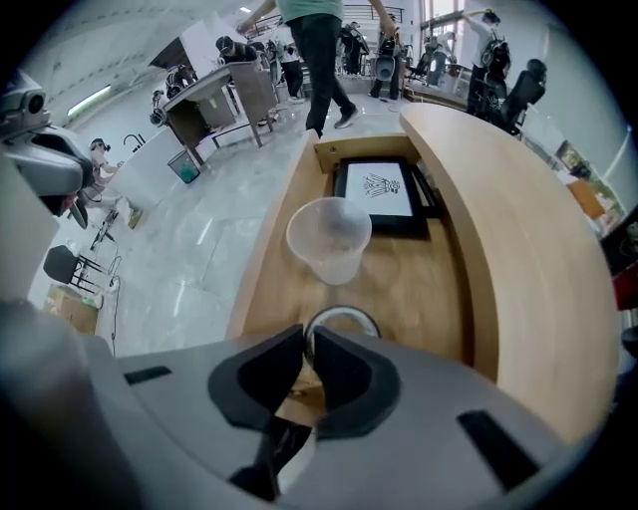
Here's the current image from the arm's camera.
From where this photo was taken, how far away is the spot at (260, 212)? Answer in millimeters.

approximately 740 millimeters

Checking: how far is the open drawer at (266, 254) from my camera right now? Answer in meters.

approximately 0.113 meters

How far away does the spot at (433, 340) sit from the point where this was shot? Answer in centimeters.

approximately 11.0 centimeters

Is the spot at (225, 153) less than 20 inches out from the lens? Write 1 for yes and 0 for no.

0

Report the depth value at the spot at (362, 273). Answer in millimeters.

approximately 160 millimeters

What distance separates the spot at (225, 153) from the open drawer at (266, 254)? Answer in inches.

approximately 71.7 inches

